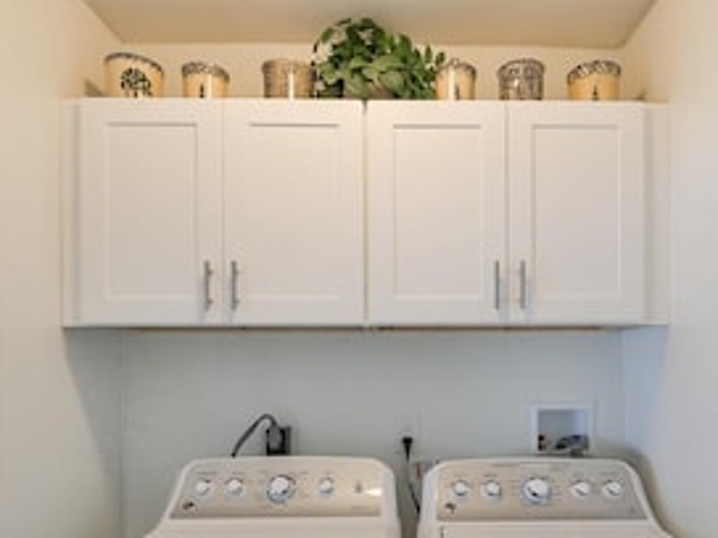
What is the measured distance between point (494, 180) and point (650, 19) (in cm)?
74

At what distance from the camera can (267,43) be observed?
7.47 feet

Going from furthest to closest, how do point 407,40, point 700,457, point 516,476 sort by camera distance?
point 407,40
point 516,476
point 700,457

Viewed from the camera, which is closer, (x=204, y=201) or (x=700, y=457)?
(x=700, y=457)

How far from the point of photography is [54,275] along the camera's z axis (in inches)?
72.2

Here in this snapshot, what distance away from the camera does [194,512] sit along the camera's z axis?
1709mm

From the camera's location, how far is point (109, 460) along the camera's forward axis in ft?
6.61

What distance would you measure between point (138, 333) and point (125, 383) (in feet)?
0.58

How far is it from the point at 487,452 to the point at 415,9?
1.41 metres

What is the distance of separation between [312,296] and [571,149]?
855 millimetres

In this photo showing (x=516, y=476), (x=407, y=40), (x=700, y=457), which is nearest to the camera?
(x=700, y=457)

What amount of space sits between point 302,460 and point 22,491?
2.30 ft

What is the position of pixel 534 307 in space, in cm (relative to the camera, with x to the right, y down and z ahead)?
(52, 12, 172)

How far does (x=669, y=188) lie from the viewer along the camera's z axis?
1.73m

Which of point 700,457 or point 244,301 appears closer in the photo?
point 700,457

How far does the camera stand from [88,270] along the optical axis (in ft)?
6.06

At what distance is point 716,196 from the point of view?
143 centimetres

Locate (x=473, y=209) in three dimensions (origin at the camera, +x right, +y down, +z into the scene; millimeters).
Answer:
(346, -150, 1782)

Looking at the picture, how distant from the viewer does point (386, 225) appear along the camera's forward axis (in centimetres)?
179

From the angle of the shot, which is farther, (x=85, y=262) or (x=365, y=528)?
(x=85, y=262)

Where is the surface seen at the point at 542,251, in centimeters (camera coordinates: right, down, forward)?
(54, -3, 175)

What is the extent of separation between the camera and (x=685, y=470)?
1482mm

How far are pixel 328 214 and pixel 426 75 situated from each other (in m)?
0.51
